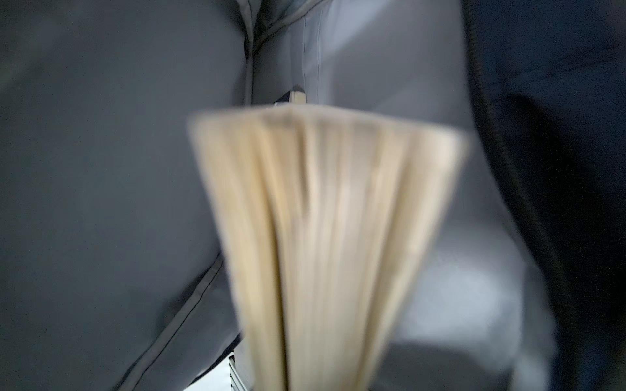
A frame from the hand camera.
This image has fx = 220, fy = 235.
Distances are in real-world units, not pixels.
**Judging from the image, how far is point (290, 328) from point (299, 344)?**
~0.5 centimetres

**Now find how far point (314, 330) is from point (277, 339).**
~1.1 centimetres

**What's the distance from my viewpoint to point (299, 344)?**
~6.1 centimetres

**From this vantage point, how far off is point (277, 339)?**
~6.1 centimetres

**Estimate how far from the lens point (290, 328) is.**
~6.2 centimetres

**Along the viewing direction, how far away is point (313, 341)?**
~6.0 centimetres

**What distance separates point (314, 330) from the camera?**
~6.0 centimetres

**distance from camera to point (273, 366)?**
~5.9 centimetres

